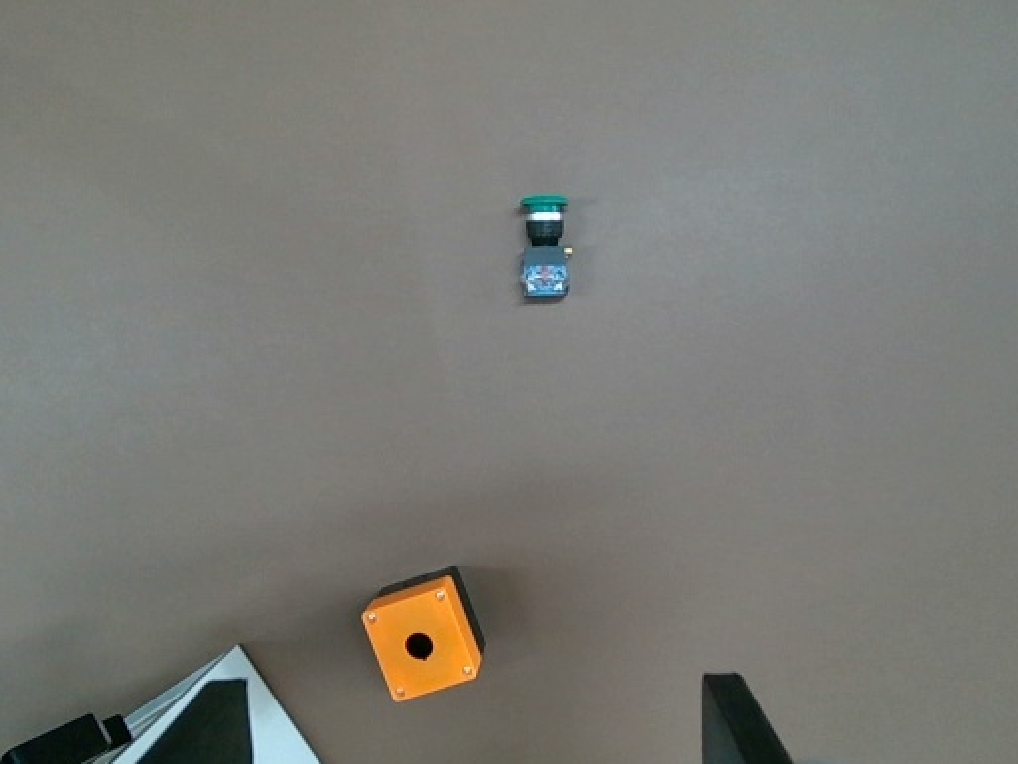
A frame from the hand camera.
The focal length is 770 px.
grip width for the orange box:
8.2 cm
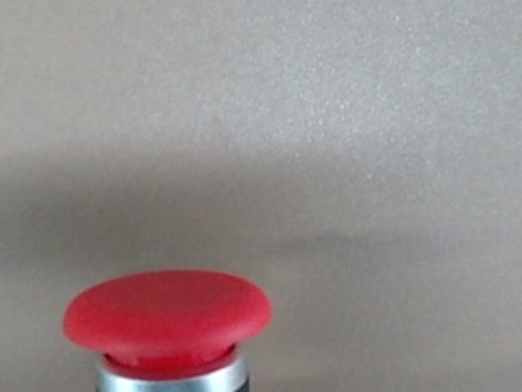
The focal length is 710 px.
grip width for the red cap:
3.9 cm
